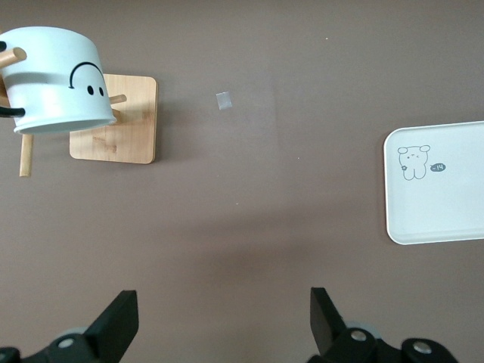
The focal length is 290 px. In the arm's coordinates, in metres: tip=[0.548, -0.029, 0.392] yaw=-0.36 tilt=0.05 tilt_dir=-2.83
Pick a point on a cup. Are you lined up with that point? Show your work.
Cup: pixel (54, 79)
Where the gripper would land: (248, 192)
Offset right in the image ≈ -0.168 m
Offset up in the image ≈ 0.147 m
Image right, in the arm's axes = (cos(yaw), sin(yaw)) = (cos(-0.36), sin(-0.36)) = (0.936, -0.352)
Image up, in the arm's axes = (-sin(yaw), cos(yaw)) = (0.352, 0.936)
Move = offset right × image right + offset up × image up = -0.168 × (0.936, -0.352) + 0.147 × (0.352, 0.936) = (-0.106, 0.197) m
New position = tip + move = (0.548, -0.029) + (-0.106, 0.197) = (0.442, 0.168) m
Length of the move = √((-0.106)² + 0.197²) = 0.224 m
Lined up (within 0.02 m)? 0.224 ≥ 0.02, so no
